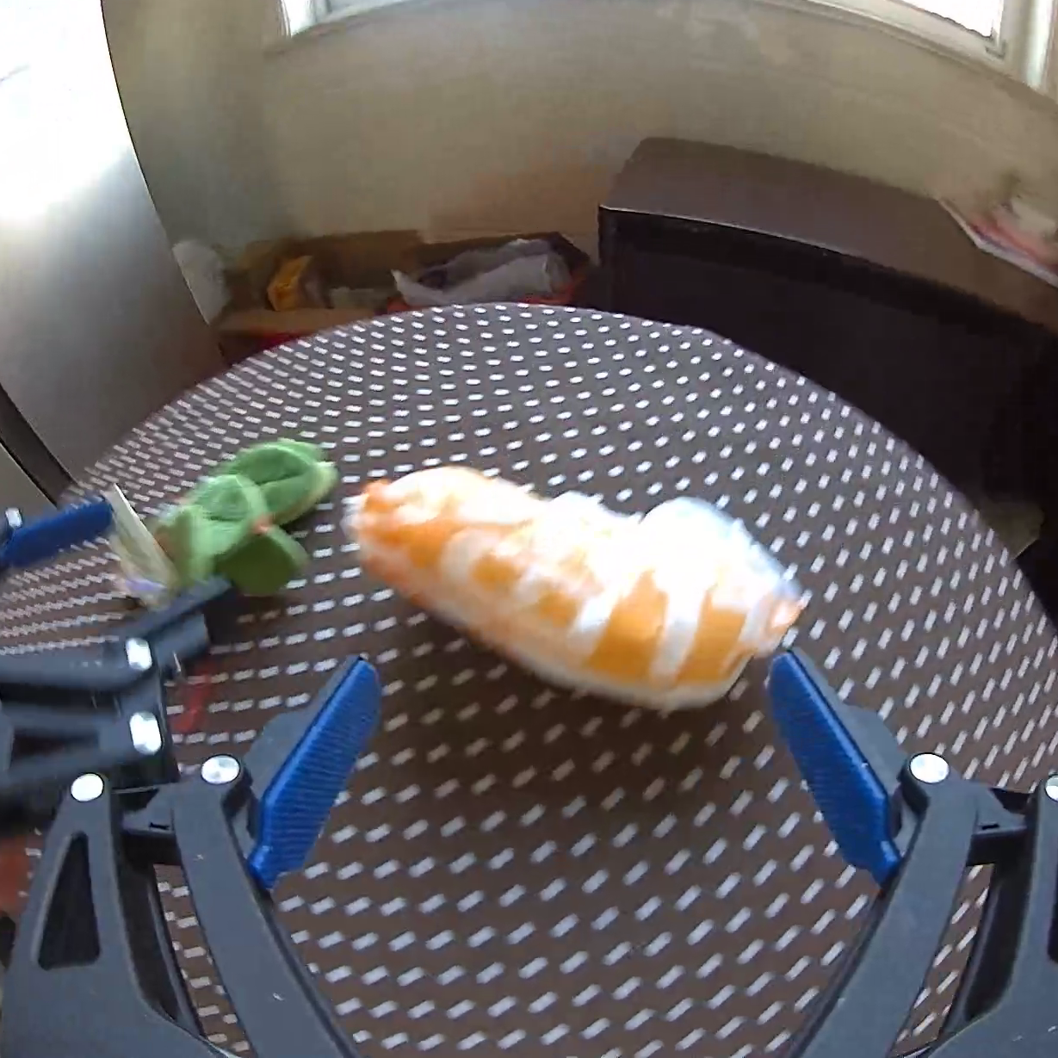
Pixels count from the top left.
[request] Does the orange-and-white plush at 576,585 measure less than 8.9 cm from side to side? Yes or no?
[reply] yes
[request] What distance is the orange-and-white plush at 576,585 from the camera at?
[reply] About 13.7 cm.
